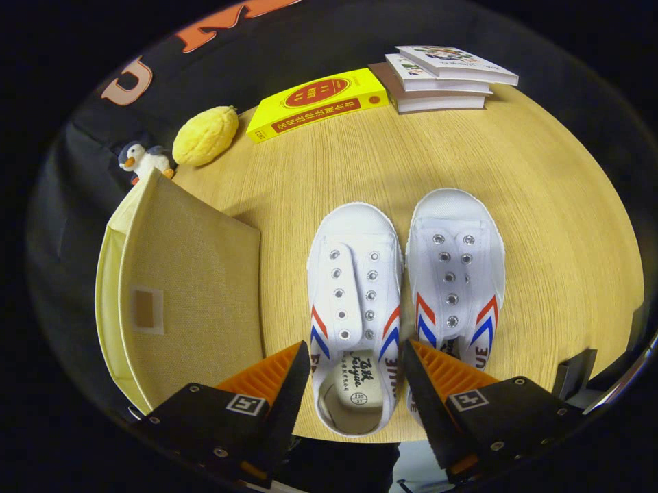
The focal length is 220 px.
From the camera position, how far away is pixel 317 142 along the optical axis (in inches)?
12.80

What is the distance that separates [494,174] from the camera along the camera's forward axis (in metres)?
0.202

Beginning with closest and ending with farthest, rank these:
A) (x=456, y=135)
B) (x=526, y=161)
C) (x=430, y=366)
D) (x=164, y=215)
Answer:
(x=430, y=366), (x=164, y=215), (x=526, y=161), (x=456, y=135)

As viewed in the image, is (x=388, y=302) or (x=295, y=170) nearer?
(x=388, y=302)

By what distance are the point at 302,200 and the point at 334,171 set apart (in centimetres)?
6.2

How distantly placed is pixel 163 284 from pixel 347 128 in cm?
34.6

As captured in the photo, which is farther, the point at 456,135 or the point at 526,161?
the point at 456,135

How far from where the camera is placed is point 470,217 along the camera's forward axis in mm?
156

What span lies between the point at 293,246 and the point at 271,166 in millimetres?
173

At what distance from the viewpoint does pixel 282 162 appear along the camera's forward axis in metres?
0.332

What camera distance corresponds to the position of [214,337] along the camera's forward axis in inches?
6.87

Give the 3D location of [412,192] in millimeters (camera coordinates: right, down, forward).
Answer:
(93, -72, 235)

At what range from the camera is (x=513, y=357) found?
0.430 feet

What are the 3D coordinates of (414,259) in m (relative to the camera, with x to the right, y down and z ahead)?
(0.066, 0.012, 0.165)

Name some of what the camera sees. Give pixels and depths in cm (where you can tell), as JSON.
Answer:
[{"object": "yellow book", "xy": [318, 103], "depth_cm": 31.9}, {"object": "yellow plush lemon", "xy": [205, 135], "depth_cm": 35.6}, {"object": "small penguin toy", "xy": [143, 161]}, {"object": "beige fabric storage box", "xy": [188, 294], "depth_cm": 16.3}, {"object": "wooden table", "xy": [524, 178], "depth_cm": 18.4}]

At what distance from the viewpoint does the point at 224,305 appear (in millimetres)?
201

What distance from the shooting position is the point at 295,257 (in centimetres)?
25.6

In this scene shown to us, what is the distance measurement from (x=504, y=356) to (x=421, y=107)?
1.330 feet
